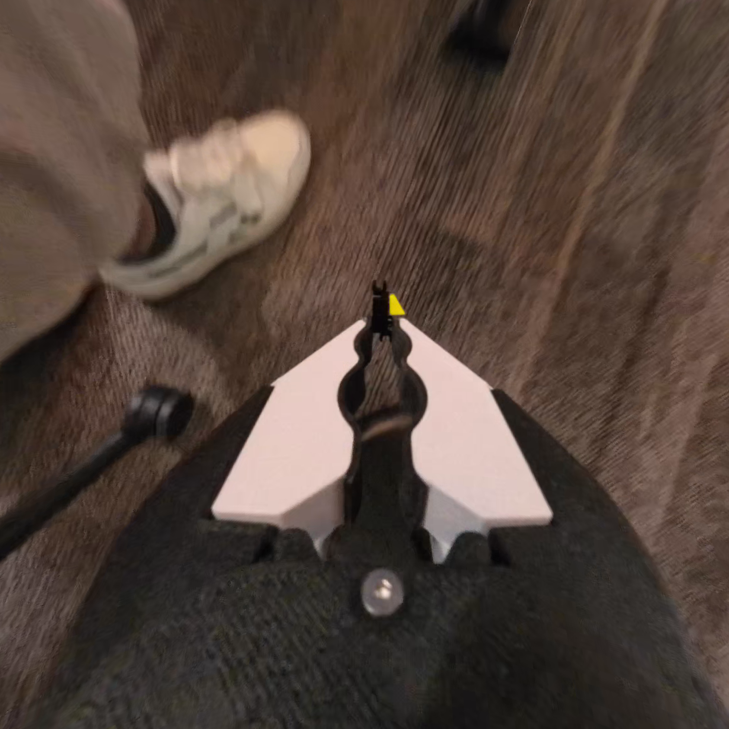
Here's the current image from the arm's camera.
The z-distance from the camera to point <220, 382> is 45.8 cm.
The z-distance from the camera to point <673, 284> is 46.6 cm.
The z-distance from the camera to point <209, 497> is 6.9 cm.
